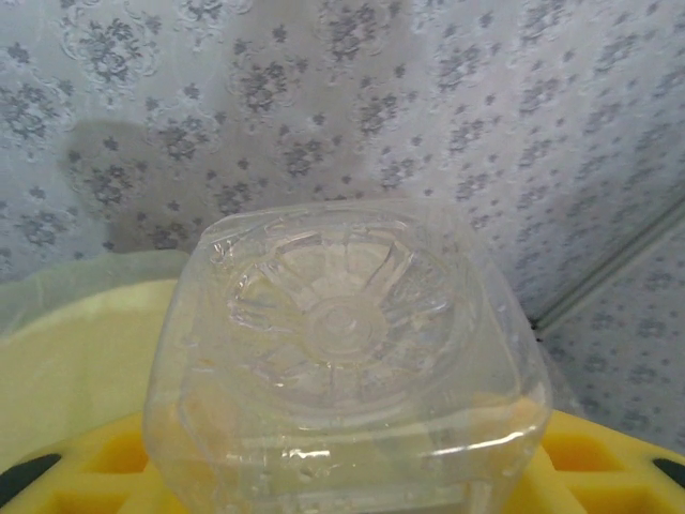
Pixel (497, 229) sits 633 mm from the camera.
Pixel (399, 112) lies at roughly 423 mm from the camera.
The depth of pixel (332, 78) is 375 mm.
